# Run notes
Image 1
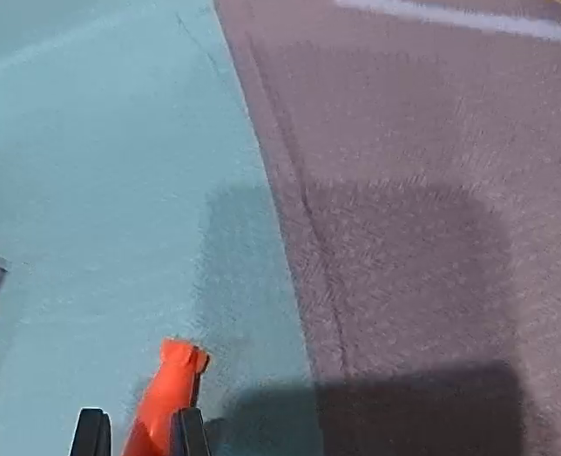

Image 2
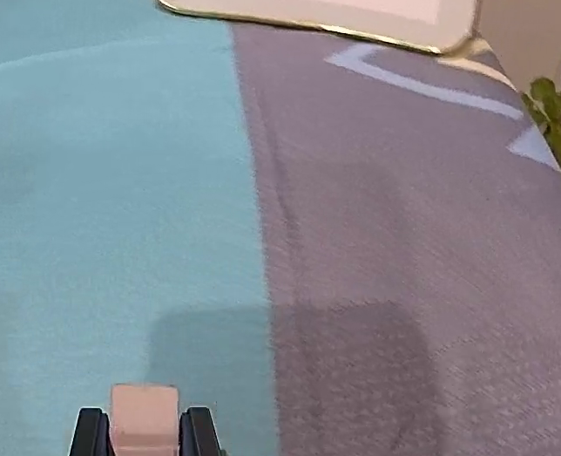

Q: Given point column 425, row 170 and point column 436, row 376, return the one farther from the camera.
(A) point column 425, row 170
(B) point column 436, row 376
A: A
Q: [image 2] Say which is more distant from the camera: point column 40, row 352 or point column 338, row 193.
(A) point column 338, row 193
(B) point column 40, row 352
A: A
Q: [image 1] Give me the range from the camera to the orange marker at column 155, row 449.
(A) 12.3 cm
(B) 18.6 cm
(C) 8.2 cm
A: A
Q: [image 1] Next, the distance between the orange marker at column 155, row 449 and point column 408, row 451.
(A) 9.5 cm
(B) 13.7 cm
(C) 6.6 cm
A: C
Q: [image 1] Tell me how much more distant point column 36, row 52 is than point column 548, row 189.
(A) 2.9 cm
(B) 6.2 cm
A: B
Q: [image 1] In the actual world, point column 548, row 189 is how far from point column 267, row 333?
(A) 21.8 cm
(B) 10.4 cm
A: B
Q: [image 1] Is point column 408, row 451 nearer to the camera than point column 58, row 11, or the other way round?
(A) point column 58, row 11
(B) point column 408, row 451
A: B
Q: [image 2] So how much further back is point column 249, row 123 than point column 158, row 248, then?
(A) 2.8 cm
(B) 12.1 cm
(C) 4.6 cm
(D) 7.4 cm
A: C
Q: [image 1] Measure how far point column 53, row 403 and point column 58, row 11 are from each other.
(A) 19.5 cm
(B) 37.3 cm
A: A
